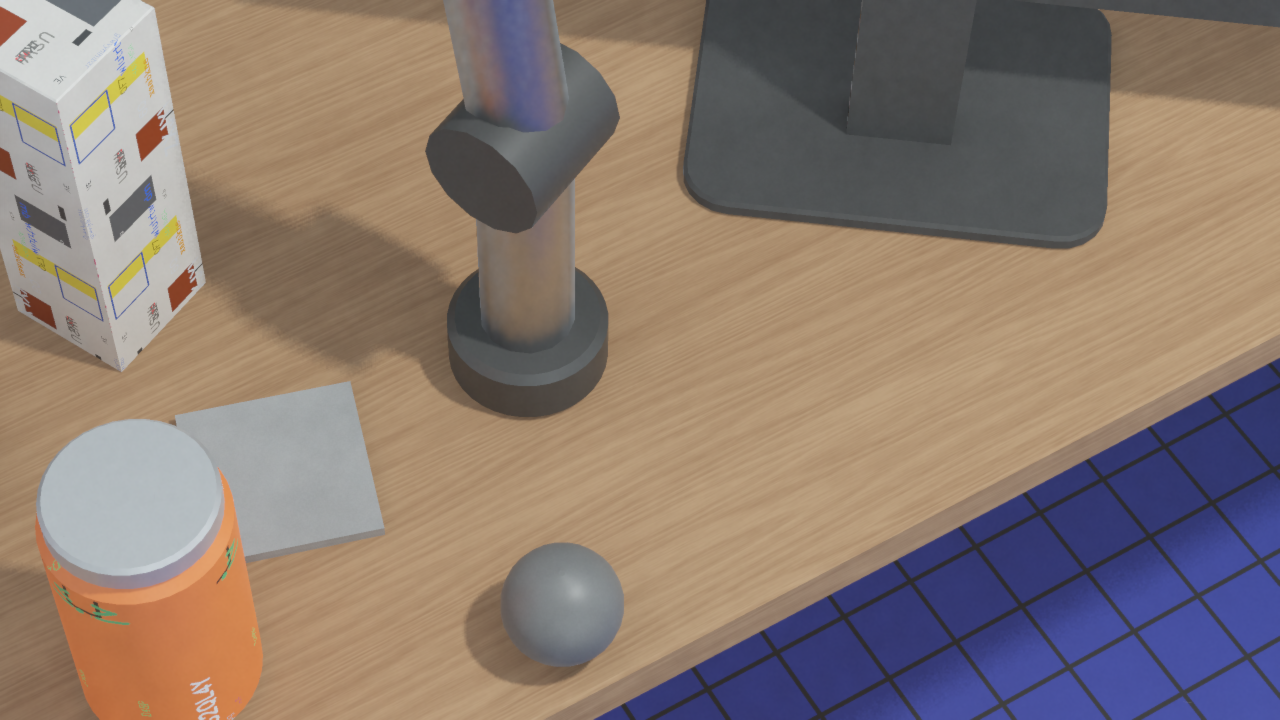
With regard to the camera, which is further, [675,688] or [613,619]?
[675,688]

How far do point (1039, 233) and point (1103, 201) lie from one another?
41mm

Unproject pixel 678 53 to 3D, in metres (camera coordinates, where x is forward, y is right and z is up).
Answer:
(1.478, 0.021, 0.165)

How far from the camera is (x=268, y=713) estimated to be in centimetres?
124.8

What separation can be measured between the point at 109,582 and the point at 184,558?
3.2cm

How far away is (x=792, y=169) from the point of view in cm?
142.1

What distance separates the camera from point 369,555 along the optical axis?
4.252ft

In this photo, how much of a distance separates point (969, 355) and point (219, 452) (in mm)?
373

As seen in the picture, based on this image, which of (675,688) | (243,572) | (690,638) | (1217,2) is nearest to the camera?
(243,572)

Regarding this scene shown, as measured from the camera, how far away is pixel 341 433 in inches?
52.25

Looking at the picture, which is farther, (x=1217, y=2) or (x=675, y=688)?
(x=675, y=688)

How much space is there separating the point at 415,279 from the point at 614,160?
0.419ft

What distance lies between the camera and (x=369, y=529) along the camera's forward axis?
4.254 feet

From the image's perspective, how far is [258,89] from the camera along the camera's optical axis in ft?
4.782

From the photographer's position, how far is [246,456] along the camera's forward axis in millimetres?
1319

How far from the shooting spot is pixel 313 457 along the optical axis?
4.327 feet

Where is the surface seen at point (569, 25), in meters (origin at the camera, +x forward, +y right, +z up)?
(1.487, -0.038, 0.182)
